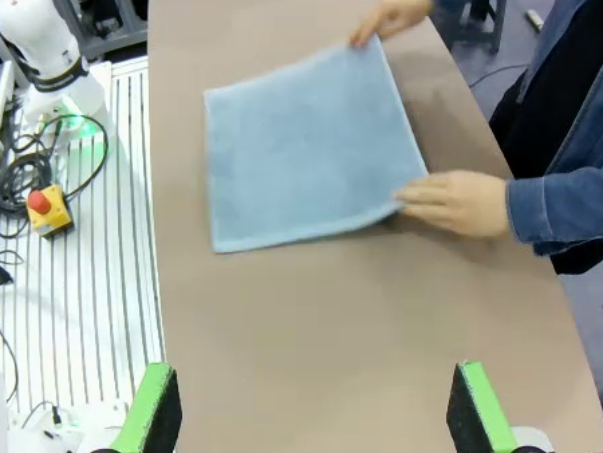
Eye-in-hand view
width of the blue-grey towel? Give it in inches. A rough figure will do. 14 in
